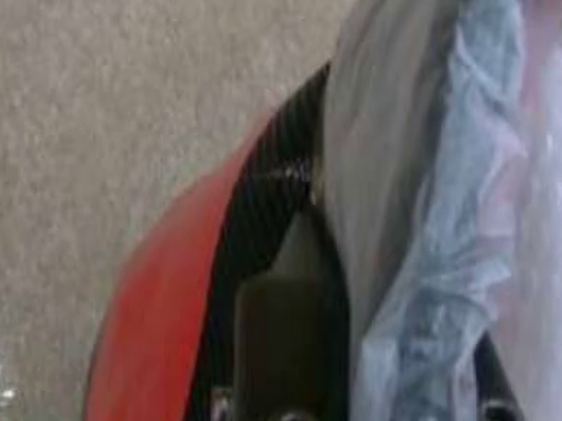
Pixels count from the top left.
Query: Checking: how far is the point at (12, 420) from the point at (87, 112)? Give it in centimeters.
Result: Looks like 18.9 cm.
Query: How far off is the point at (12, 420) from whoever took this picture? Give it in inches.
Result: Its depth is about 16.8 in.
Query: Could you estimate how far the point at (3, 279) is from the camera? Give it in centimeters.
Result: I'd say 45.7 cm.
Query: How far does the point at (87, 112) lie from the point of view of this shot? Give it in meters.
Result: Around 0.538 m.
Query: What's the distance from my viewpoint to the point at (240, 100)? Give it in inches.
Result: Somewhere near 24.4 in.
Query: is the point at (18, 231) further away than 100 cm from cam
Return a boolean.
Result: False
